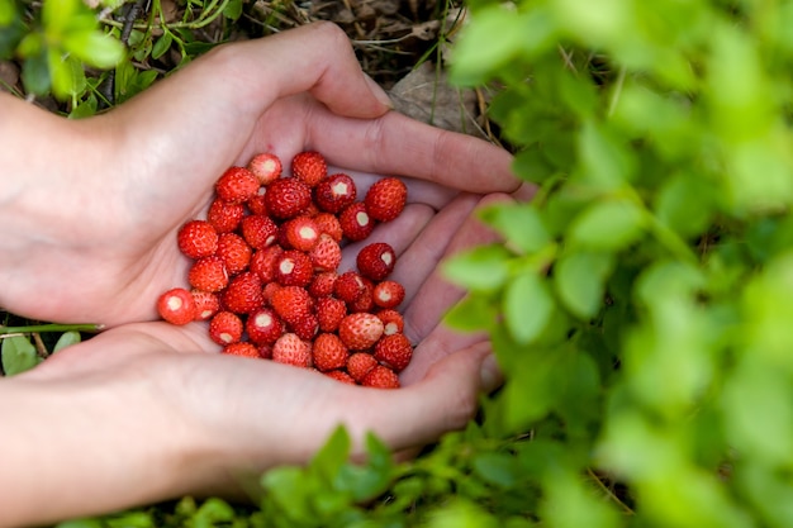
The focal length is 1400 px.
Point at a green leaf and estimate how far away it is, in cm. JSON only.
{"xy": [607, 226], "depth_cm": 45.0}
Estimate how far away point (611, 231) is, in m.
0.450
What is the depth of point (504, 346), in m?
0.538
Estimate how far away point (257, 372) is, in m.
0.659
